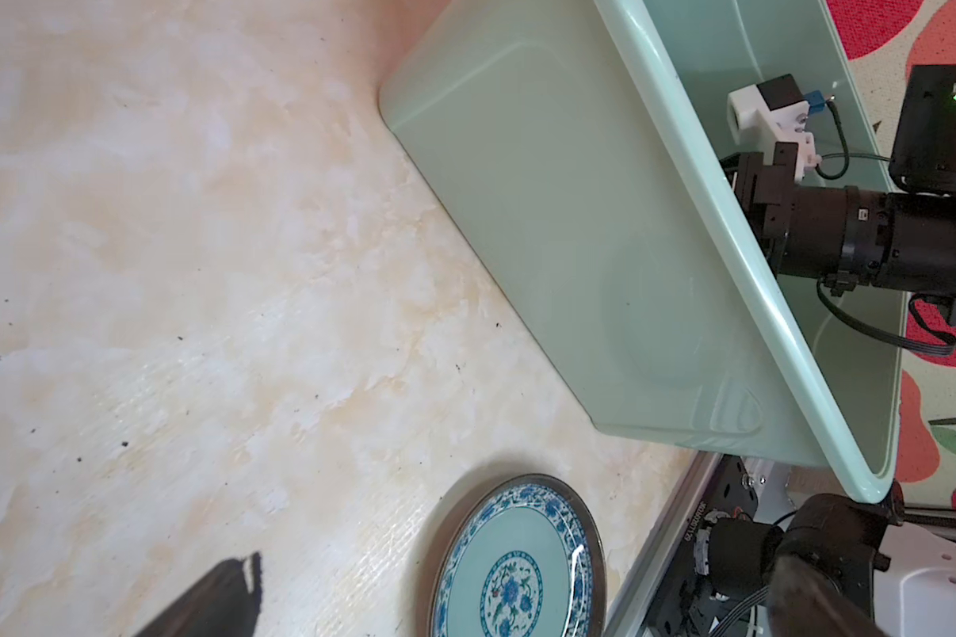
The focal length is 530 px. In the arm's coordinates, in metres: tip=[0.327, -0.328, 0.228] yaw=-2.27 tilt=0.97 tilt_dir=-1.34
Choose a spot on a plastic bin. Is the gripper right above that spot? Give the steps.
Plastic bin: at (645, 60)
Where the gripper would land: (214, 489)
Error right in the picture ≈ 0.084 m
Error up in the picture ≈ 0.150 m
Picture right, in the arm's axes = (cos(yaw), sin(yaw)) = (cos(-2.27), sin(-2.27)) = (-0.644, -0.765)
Picture up, in the arm's axes = (-sin(yaw), cos(yaw)) = (0.765, -0.644)
Move = error right · picture right + error up · picture up = 0.084 · (-0.644, -0.765) + 0.150 · (0.765, -0.644) = (0.061, -0.161) m
Goal = tip + move = (0.327, -0.328) + (0.061, -0.161) = (0.388, -0.489) m
Length of the move = √(0.061² + (-0.161)²) = 0.172 m
Lined up (within 0.02 m)? 0.172 ≥ 0.02, so no
